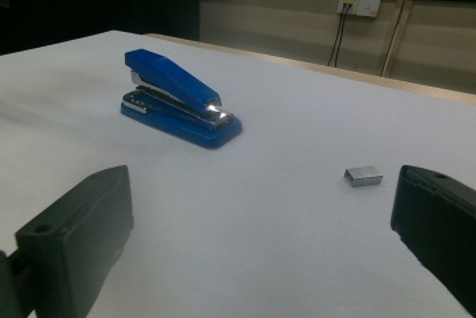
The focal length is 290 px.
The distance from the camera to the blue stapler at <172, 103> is 278 mm.
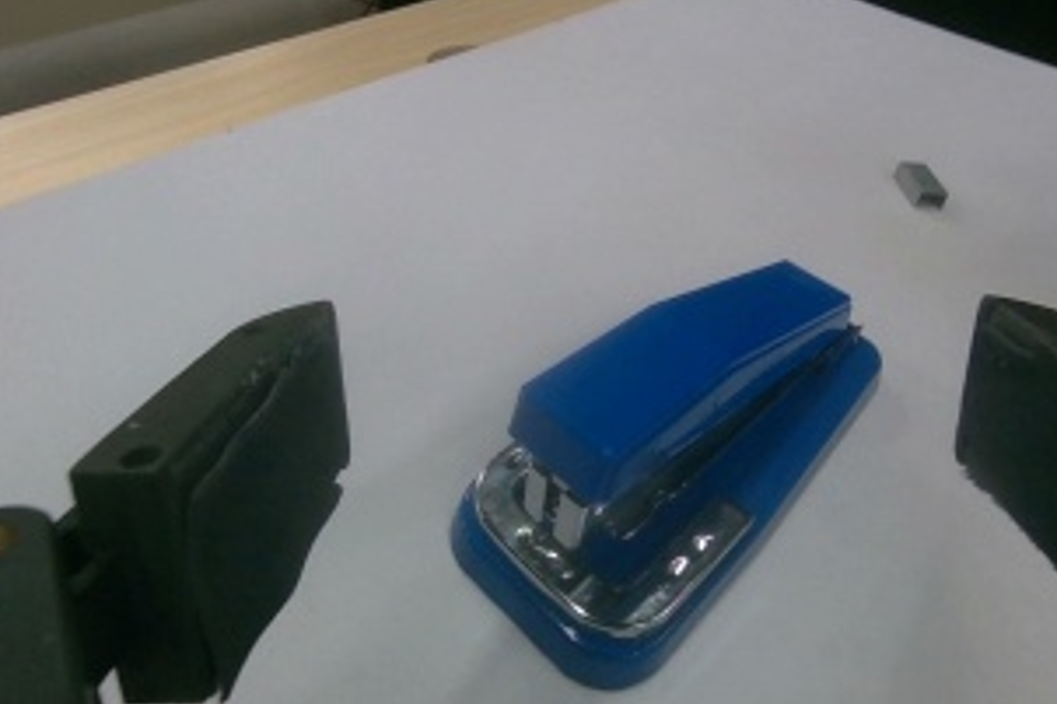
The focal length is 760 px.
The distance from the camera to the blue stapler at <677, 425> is 147 mm.
